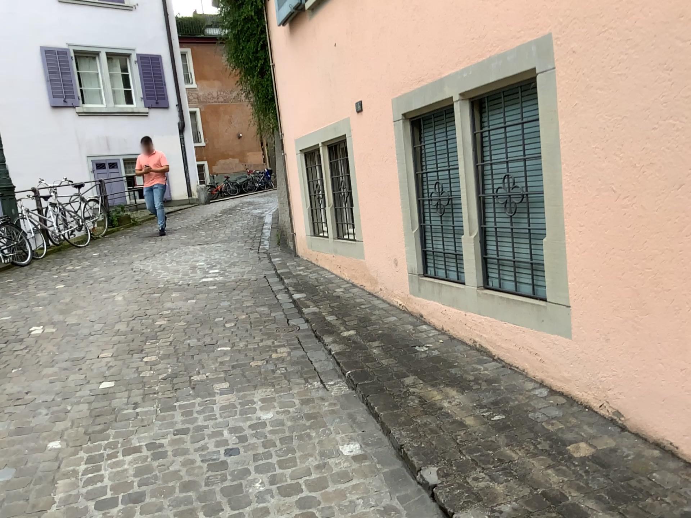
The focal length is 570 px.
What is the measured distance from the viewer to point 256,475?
2.41 metres

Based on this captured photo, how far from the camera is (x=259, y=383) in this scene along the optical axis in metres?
3.31

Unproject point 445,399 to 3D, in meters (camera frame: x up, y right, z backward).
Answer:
(-0.69, 0.52, -2.81)

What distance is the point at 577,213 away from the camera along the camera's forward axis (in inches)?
99.6

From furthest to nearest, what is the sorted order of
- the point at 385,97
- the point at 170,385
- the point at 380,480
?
the point at 385,97 > the point at 170,385 > the point at 380,480

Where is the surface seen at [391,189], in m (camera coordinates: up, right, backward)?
(0.52, 0.38, -4.20)

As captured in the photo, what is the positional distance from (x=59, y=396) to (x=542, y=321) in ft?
8.83

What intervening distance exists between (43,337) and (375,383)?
108 inches

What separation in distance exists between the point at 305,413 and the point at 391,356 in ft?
2.32

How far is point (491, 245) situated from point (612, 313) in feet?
3.10

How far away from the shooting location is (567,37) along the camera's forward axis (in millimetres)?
2434

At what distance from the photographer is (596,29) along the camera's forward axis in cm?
229

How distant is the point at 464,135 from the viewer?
10.8 ft

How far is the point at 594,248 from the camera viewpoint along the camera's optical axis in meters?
2.48

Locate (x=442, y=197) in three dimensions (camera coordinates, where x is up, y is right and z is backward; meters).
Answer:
(0.41, 0.67, -3.73)

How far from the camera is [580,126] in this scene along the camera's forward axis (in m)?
2.43

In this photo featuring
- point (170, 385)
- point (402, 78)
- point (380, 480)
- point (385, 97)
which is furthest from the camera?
point (385, 97)

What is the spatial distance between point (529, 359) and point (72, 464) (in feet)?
7.47

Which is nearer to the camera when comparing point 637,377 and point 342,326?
point 637,377

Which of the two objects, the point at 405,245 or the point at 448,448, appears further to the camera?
the point at 405,245

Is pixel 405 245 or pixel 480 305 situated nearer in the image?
pixel 480 305

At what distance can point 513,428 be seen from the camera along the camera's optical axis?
98.0 inches

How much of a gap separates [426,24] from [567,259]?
170 cm
